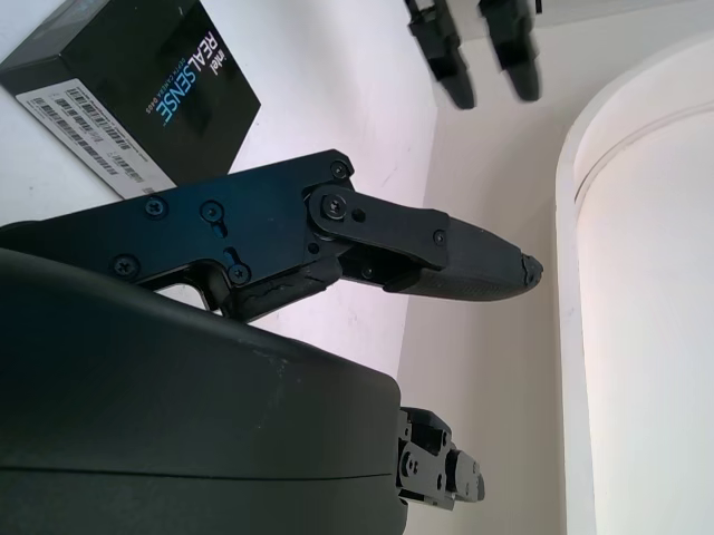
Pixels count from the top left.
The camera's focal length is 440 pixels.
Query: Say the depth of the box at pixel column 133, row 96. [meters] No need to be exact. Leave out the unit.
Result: 0.19
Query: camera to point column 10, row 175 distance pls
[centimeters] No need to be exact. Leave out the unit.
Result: 18
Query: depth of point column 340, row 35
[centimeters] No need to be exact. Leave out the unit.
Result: 52
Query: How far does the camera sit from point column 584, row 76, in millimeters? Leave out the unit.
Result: 916
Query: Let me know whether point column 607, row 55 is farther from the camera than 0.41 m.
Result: yep
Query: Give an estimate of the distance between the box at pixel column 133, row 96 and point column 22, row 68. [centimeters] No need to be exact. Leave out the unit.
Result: 4
